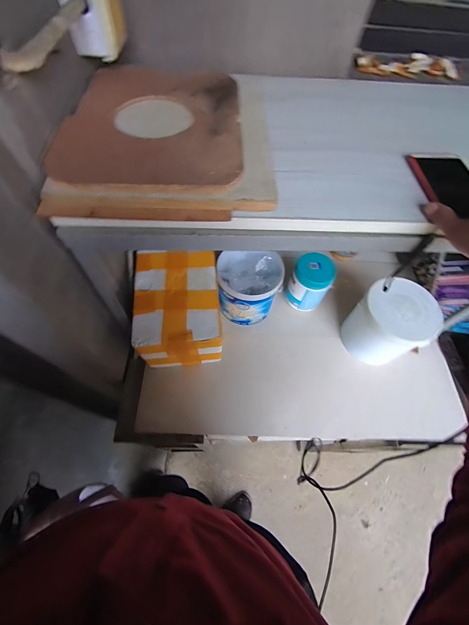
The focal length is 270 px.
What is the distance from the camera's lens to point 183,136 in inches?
14.55

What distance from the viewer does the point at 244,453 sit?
3.694ft

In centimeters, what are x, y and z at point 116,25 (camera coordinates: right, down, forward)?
(-16.5, -40.3, 38.0)

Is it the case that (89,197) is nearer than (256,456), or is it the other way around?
(89,197)

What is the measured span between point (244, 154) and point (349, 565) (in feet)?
4.47

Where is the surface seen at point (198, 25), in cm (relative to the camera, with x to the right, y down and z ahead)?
(-5.7, -46.3, 43.8)

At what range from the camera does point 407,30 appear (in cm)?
57.1

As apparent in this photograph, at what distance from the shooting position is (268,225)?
1.171 feet

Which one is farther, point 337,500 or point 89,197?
point 337,500

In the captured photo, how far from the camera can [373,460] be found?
43.97 inches

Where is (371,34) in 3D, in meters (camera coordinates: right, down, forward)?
(0.293, -0.595, 0.580)

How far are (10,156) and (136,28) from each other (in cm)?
33.5

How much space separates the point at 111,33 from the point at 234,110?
18.9 cm

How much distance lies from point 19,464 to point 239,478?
0.76 m

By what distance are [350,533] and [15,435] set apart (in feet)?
4.17

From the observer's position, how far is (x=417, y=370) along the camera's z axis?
2.206ft

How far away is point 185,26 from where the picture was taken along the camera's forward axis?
0.44 meters

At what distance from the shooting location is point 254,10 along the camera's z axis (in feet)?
1.43

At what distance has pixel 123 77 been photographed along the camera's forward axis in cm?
42.4

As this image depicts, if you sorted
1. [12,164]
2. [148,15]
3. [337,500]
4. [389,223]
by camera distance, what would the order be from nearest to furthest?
[12,164] → [389,223] → [148,15] → [337,500]

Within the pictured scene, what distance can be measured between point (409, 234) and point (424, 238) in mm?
26

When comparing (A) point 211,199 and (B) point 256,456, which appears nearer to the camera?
(A) point 211,199

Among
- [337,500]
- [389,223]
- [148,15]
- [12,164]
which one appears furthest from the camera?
[337,500]
